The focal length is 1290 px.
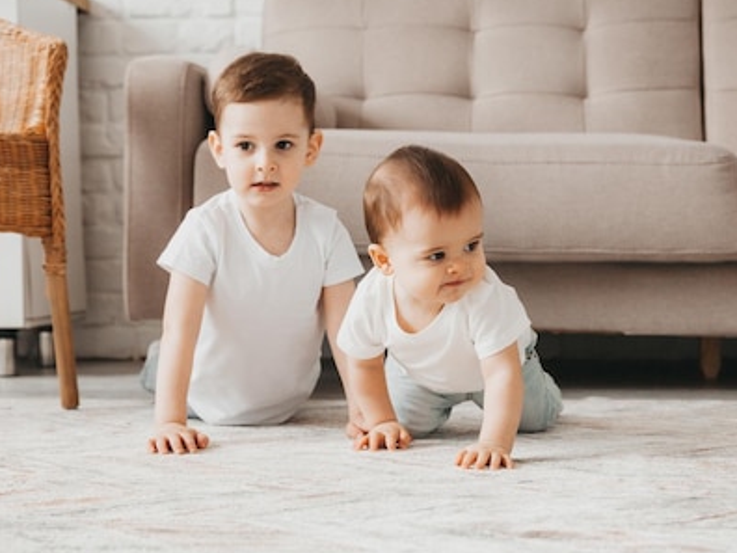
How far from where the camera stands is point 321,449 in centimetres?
170

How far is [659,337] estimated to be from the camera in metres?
3.05

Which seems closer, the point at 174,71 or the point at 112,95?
the point at 174,71

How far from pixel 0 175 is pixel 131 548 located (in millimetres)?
1157

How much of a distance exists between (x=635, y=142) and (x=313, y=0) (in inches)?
37.7

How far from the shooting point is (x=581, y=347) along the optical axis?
3074 mm

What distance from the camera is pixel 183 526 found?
120 cm

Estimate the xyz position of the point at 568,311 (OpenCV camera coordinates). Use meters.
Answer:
(0.35, 0.06, 2.28)

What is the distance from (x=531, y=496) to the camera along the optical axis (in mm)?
1339

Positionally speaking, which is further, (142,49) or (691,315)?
(142,49)

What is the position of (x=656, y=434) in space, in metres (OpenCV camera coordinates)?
(0.40, 0.22, 1.81)

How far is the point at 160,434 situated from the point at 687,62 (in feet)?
5.43

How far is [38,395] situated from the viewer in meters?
2.40

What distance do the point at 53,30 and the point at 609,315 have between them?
4.85 feet

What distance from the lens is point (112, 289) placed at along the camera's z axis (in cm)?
322

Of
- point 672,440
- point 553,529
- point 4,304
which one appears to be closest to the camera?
point 553,529

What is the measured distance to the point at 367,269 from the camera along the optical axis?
2.27m

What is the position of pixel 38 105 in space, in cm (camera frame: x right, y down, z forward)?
(-57, -30, 223)

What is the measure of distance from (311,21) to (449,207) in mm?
1445

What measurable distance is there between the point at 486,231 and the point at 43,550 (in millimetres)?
1263

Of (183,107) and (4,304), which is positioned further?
(4,304)

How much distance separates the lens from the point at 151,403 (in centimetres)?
226

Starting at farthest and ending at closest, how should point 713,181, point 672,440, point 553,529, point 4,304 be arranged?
point 4,304 → point 713,181 → point 672,440 → point 553,529
